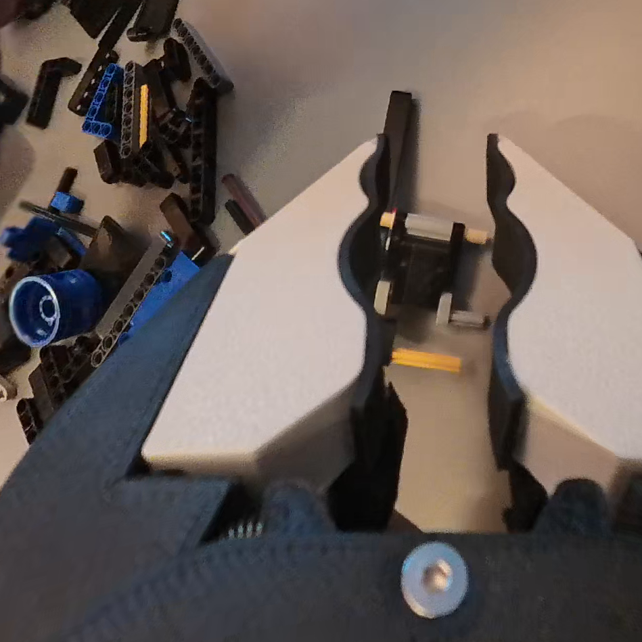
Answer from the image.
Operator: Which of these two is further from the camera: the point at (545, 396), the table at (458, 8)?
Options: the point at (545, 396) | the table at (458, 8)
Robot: the table at (458, 8)
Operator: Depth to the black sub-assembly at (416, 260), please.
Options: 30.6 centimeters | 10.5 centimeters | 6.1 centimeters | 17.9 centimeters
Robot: 17.9 centimeters
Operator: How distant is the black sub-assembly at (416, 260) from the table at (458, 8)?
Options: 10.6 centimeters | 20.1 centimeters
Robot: 10.6 centimeters
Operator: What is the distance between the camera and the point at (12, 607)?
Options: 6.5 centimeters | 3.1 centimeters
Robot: 6.5 centimeters
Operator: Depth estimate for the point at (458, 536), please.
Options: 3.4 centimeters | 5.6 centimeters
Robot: 5.6 centimeters
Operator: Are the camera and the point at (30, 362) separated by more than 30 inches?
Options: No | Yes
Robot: No
